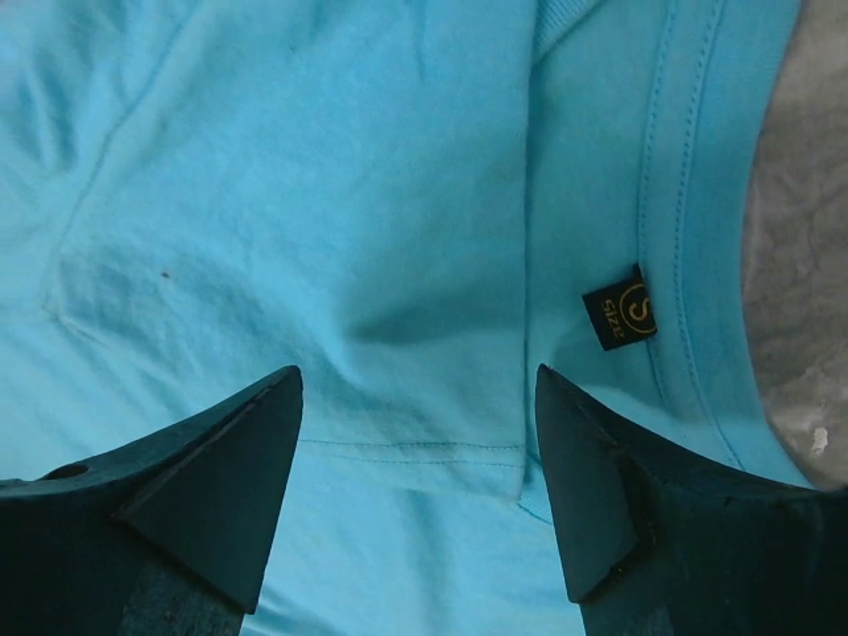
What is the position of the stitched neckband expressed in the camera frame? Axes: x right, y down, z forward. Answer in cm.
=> (6.1, -2.7, 12.1)
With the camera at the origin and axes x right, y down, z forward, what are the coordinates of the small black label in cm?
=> (4.8, -0.2, 13.6)
